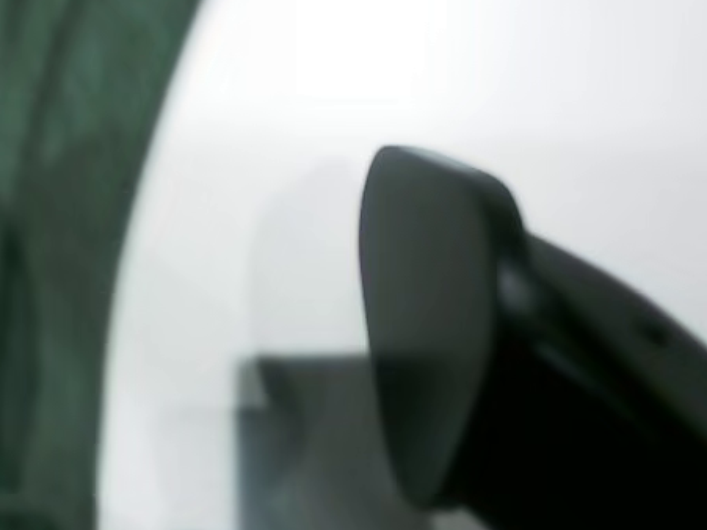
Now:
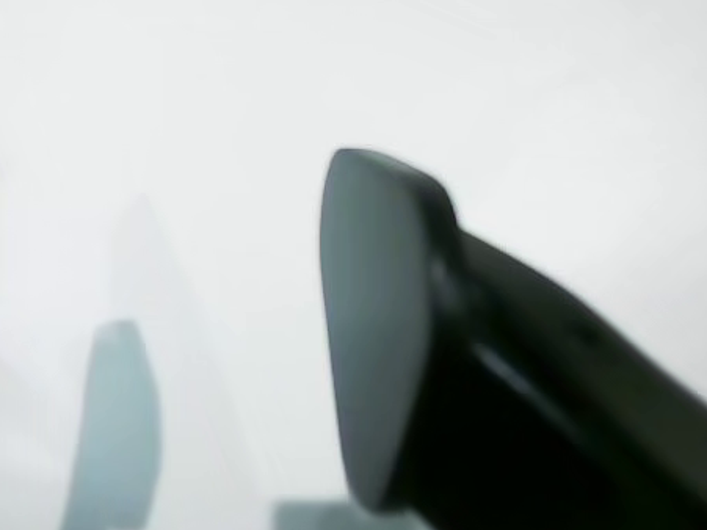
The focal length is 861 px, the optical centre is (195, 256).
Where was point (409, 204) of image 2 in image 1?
on the gripper
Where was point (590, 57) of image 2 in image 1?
out of view
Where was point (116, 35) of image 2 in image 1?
out of view
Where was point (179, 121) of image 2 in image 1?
out of view
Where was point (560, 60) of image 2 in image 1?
out of view
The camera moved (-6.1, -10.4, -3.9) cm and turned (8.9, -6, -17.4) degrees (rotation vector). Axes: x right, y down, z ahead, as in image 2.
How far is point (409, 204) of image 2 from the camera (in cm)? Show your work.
Match in image 1: it moves with the camera, so can't triangulate
Estimated depth ≈ 8.7 cm
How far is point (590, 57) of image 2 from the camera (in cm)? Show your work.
Match in image 1: out of view, so can't triangulate
Estimated depth ≈ 18.4 cm
